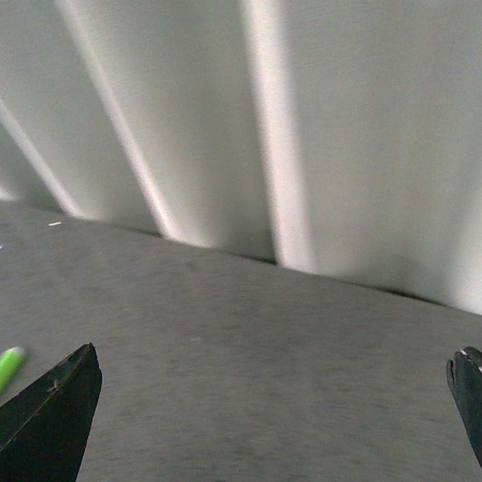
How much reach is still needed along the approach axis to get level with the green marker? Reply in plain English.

225mm from the fingertips.

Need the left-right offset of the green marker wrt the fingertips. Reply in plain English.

Estimate: 218mm left.

